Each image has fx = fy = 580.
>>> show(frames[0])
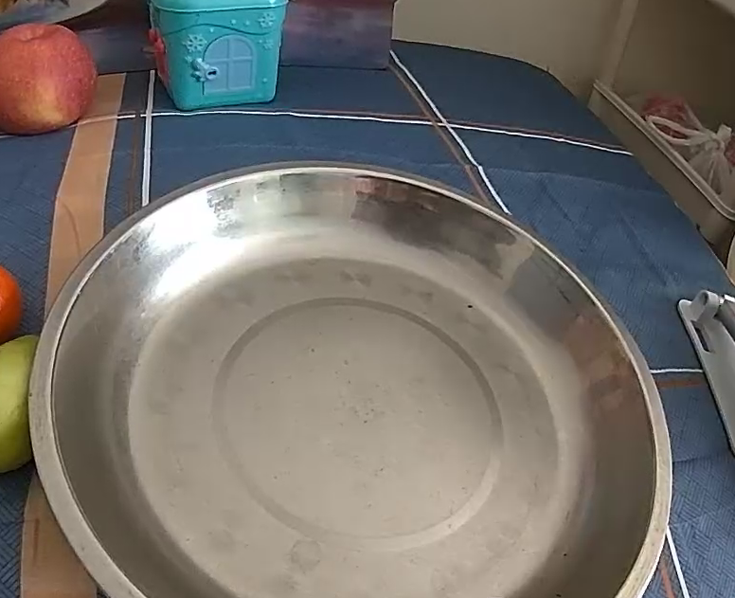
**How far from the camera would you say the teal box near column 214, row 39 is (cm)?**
~32.9 cm

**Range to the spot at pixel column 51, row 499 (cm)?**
~13.5 cm

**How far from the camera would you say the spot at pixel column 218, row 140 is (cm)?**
~32.4 cm

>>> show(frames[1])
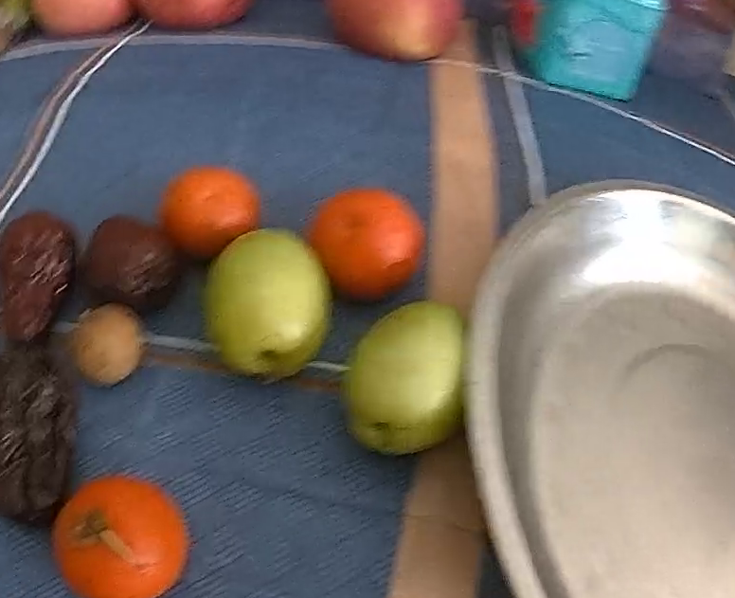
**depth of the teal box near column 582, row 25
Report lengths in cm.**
~30.0 cm

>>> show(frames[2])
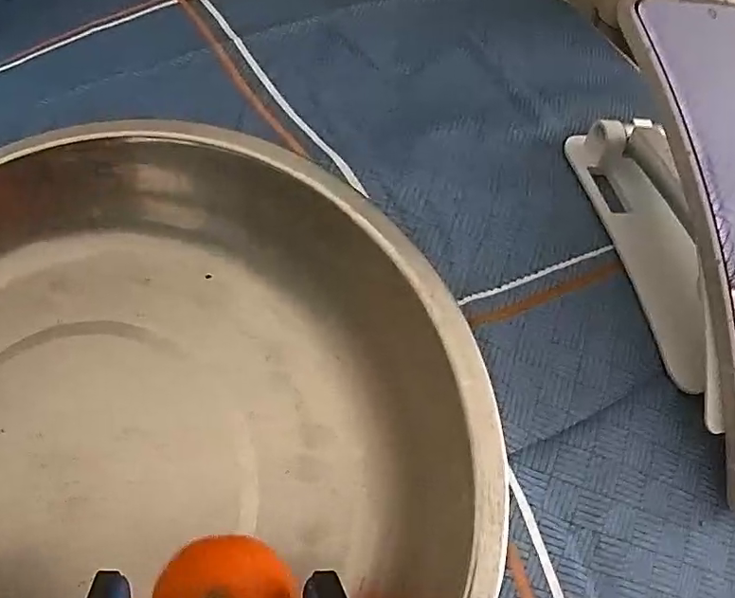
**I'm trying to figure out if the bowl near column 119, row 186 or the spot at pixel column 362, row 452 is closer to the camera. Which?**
the spot at pixel column 362, row 452

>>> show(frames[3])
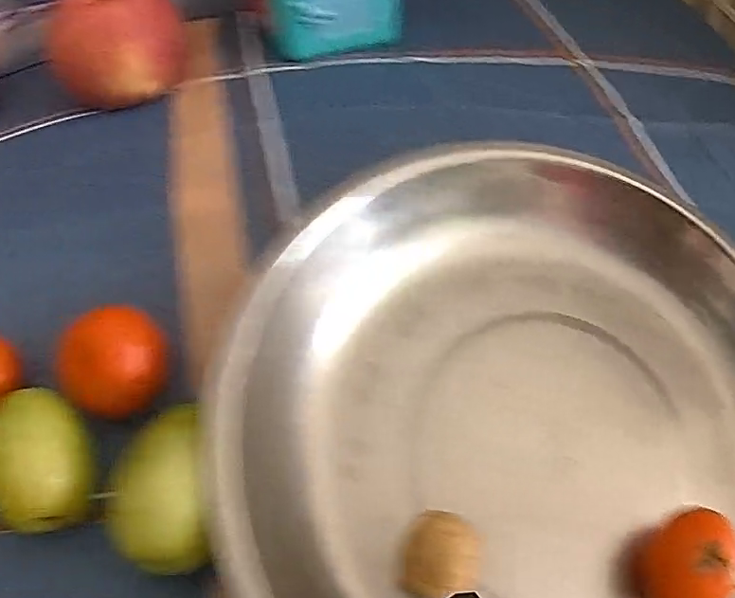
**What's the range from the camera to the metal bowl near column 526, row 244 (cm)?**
~23.3 cm

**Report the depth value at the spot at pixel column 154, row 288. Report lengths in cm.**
~21.6 cm

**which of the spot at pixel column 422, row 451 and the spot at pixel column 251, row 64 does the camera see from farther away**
the spot at pixel column 251, row 64

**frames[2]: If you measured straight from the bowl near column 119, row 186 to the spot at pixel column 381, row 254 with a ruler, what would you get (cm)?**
~9.1 cm

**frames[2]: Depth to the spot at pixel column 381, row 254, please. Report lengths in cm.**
~15.4 cm

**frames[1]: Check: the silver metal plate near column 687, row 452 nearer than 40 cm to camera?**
yes

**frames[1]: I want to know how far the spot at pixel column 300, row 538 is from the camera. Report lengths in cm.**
~15.5 cm

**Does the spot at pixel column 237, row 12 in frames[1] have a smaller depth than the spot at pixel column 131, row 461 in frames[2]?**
no

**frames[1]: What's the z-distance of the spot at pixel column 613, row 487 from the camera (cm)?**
~17.6 cm

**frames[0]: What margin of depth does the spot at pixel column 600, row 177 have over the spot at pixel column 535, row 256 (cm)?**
~14.3 cm

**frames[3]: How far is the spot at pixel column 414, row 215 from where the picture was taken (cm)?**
~22.0 cm

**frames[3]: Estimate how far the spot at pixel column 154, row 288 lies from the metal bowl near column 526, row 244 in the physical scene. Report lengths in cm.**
~15.0 cm

